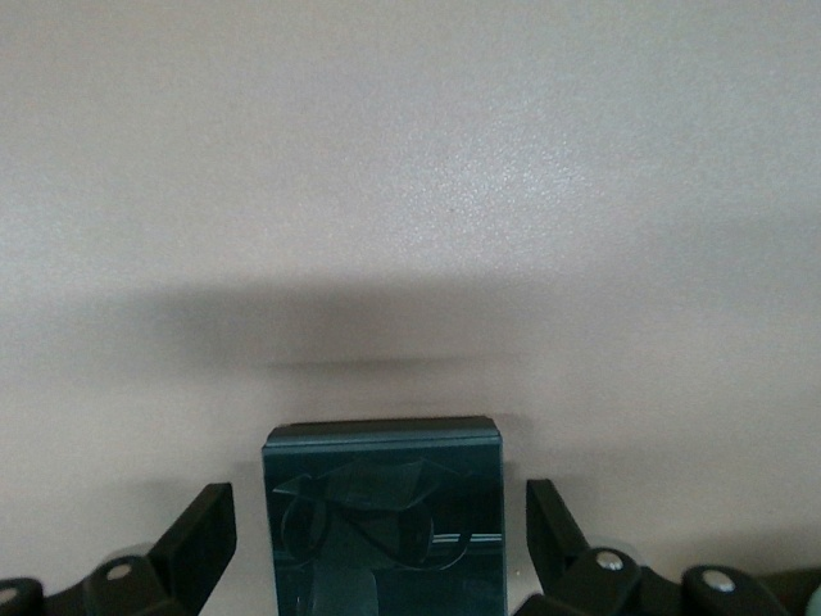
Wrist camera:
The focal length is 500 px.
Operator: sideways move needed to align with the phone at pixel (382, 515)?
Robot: right: 2 mm
